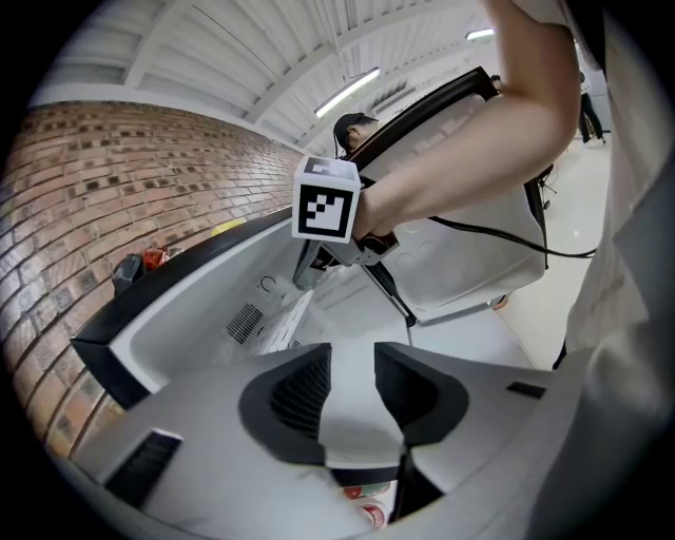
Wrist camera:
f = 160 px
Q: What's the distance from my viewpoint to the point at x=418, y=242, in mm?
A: 329 mm
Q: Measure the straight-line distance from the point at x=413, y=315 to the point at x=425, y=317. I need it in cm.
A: 6.7 cm
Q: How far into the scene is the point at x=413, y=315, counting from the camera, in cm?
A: 46.8 cm
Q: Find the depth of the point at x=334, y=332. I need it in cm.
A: 49.2 cm
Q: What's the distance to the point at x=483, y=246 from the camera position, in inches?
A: 10.8 in
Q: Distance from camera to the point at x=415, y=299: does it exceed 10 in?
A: yes
